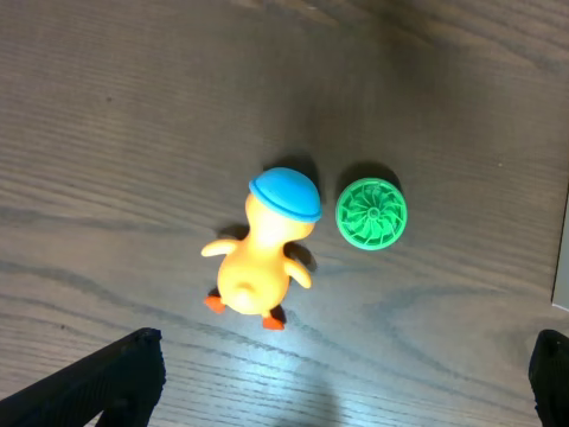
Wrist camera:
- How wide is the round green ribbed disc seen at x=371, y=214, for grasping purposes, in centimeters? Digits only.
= 5.1
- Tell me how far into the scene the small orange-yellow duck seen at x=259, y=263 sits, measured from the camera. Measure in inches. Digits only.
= 10.2
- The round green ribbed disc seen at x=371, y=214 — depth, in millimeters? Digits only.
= 274
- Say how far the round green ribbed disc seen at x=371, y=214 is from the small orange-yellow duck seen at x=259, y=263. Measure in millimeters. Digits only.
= 85
